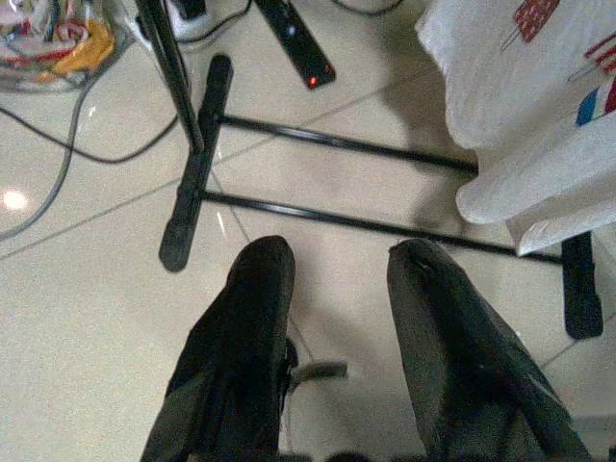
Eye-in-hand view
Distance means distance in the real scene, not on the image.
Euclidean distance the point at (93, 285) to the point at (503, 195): 24in
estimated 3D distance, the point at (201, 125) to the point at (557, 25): 22in
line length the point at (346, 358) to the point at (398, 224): 10in
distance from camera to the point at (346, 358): 25in
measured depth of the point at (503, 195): 17in
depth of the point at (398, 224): 28in
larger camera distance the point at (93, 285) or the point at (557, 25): the point at (93, 285)
